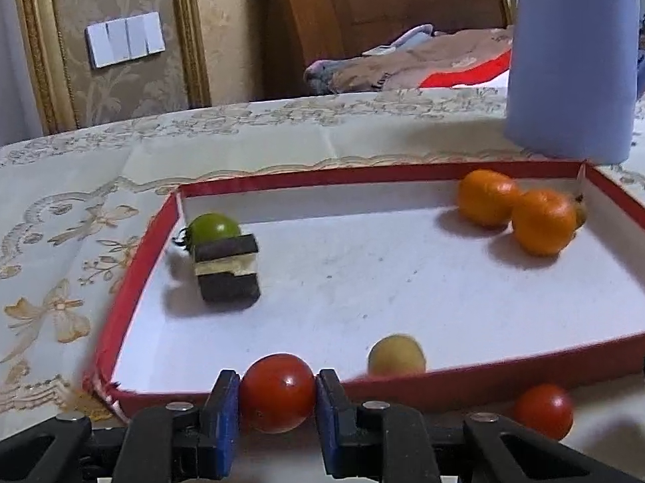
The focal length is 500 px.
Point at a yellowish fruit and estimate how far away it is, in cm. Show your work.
Location: (396, 355)
Endpoints: (368, 355), (425, 355)
Span in pixels = 425 - 368 = 57 px
True span: about 2.5 cm
Distance from the camera = focal length * true span / span in pixels = 500 * 2.5 / 57 = 21.9 cm
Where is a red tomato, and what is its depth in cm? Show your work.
Location: (277, 392)
Endpoints: (277, 353), (277, 432)
Span in pixels = 432 - 353 = 79 px
True span: about 2.4 cm
Distance from the camera = focal length * true span / span in pixels = 500 * 2.4 / 79 = 15.2 cm
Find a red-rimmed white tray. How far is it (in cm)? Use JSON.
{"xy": [614, 343], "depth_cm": 17.7}
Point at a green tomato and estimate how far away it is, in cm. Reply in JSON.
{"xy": [213, 226], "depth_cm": 29.2}
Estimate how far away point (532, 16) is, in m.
0.41
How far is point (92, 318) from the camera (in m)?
0.28
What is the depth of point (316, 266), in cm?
30.5
